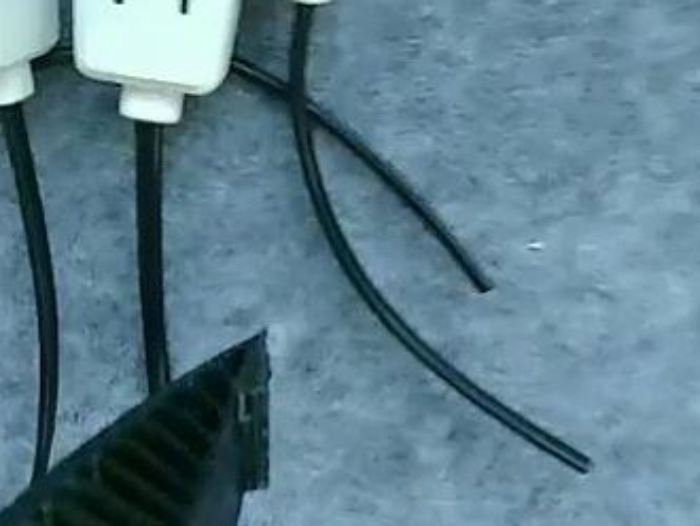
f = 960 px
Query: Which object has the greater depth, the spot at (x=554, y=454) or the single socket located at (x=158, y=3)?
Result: The spot at (x=554, y=454)
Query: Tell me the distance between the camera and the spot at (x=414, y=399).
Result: About 22.7 cm
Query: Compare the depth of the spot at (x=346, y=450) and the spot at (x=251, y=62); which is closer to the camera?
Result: The spot at (x=251, y=62)
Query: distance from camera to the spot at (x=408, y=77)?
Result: About 19.7 cm
